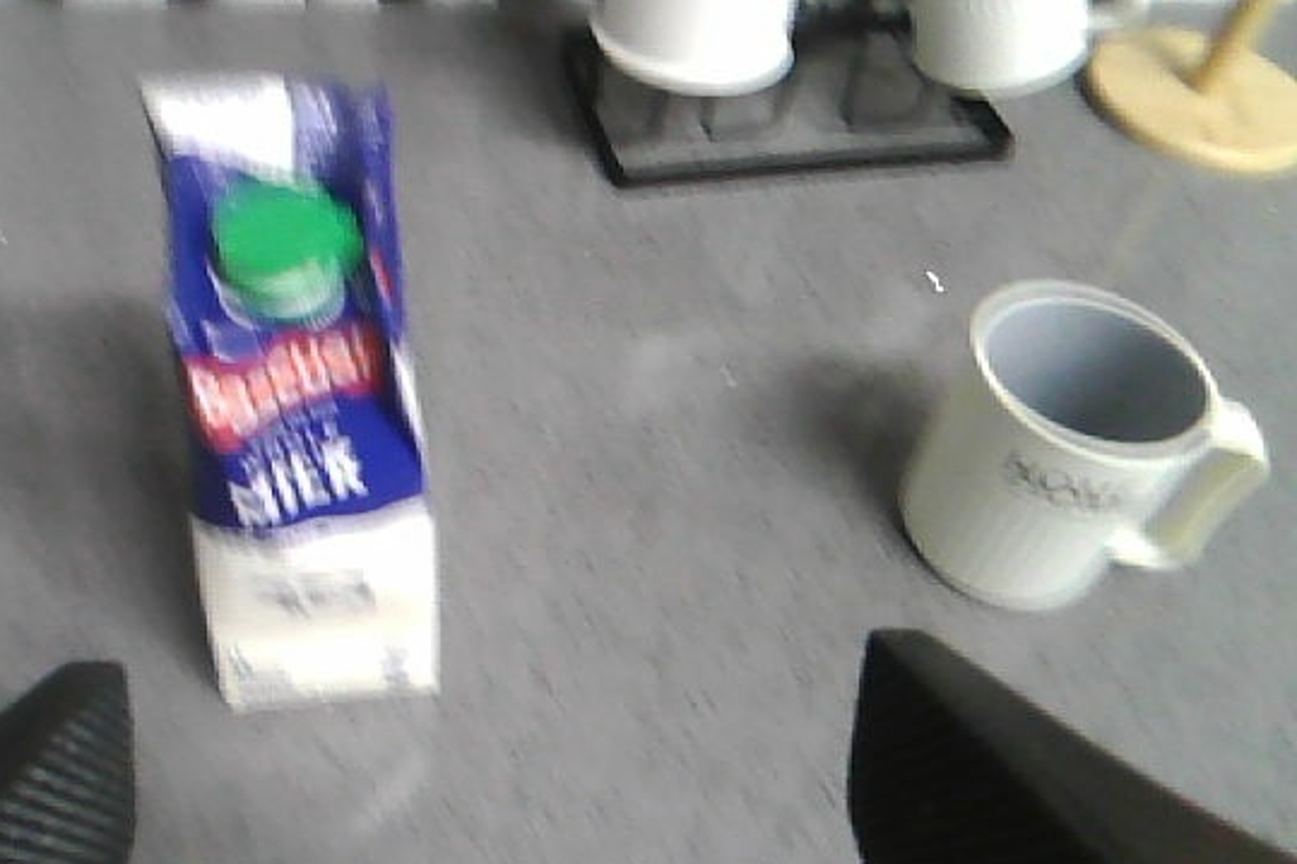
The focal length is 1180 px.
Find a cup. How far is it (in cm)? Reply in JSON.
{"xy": [1086, 448], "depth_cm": 39.8}
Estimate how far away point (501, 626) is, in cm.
44.6
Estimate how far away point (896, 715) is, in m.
0.100
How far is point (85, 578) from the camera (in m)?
0.446
